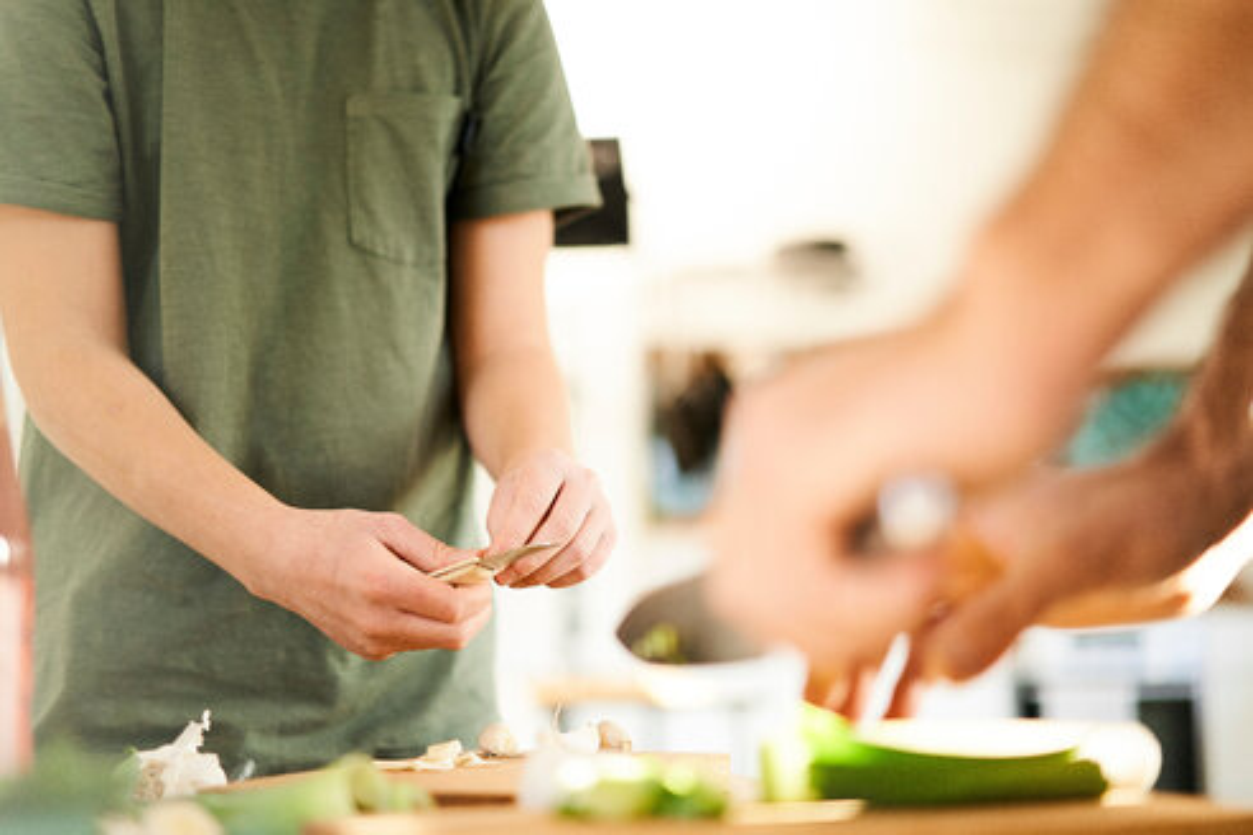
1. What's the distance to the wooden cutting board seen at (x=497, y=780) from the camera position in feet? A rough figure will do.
5 ft
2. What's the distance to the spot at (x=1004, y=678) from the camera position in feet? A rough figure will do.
6 ft
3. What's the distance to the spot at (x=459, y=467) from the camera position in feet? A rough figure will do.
6 ft
